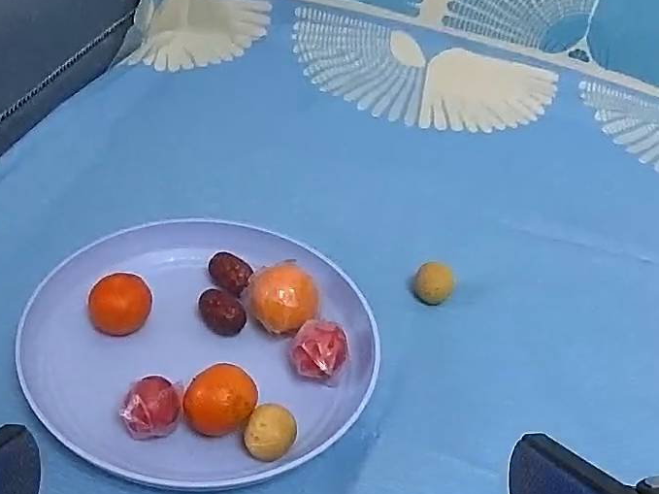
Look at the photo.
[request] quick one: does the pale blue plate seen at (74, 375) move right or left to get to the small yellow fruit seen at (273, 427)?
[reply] right
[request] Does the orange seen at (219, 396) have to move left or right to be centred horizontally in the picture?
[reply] right
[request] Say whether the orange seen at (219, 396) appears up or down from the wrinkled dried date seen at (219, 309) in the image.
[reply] down
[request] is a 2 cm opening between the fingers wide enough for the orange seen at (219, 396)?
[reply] no
